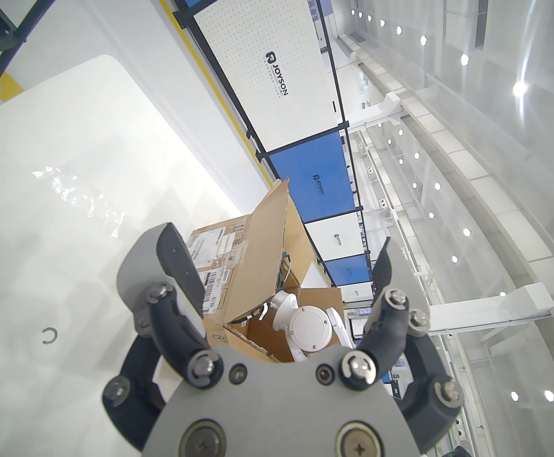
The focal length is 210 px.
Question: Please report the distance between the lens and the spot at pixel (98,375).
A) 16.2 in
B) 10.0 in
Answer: B

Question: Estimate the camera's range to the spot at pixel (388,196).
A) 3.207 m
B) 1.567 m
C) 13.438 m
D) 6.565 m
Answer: D

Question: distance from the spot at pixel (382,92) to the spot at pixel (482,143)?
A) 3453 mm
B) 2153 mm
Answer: A

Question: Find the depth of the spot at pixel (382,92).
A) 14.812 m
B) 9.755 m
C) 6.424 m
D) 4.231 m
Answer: C

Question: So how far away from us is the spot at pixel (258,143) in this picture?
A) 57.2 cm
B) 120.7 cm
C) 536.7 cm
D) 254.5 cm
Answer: D

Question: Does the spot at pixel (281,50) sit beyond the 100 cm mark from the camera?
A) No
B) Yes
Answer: B

